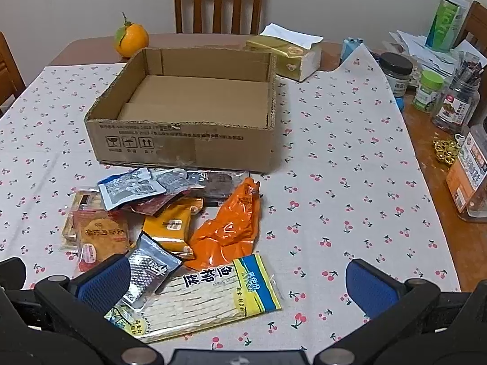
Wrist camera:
Suppose the yellow-green fish-strip packet at pixel (210,299) slid a tiny bit left within the picture. Would its on-screen distance from the blue-grey pouch grow? no
For the red-wrapped cake to be kept by the crop, which half of the frame should be trimmed off, left or right? right
If you slide a sheet of paper up over the printed photo from its bottom edge, which of the yellow-green fish-strip packet at pixel (210,299) or the blue-grey pouch gets hidden first? the yellow-green fish-strip packet
A scanner reads this picture one horizontal line at a time, beginning with the top line. Which of the blue-grey pouch or the yellow-green fish-strip packet at pixel (210,299) does it reach first? the blue-grey pouch
